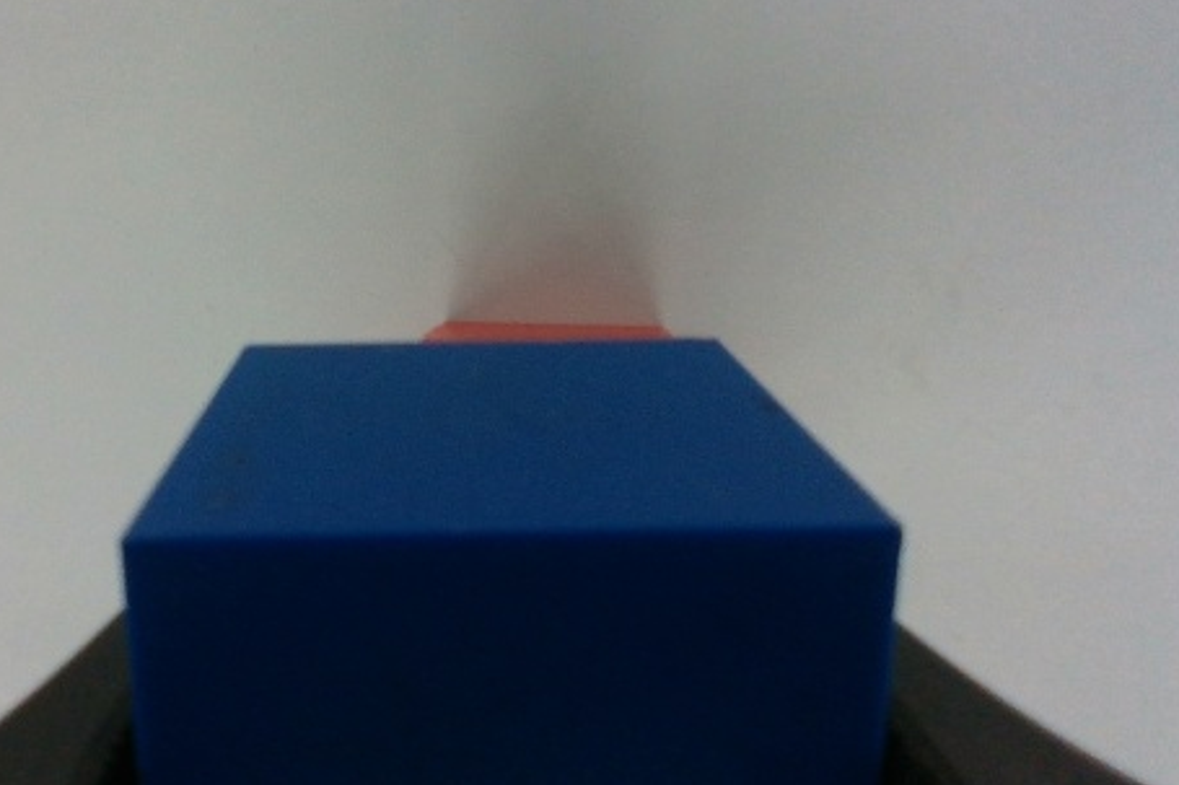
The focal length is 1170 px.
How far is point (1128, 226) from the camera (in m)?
0.24
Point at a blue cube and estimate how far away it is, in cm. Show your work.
Position in the image: (514, 560)
Opposite edges: (128, 585), (892, 585)
Apparent span = 892 − 128 = 764 px
Real span ≈ 5.4 cm
Distance from the camera = focal length × real span ÷ apparent span = 1170 × 5.4 ÷ 764 = 8.3 cm
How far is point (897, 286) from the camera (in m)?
0.25
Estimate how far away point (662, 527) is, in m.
0.08
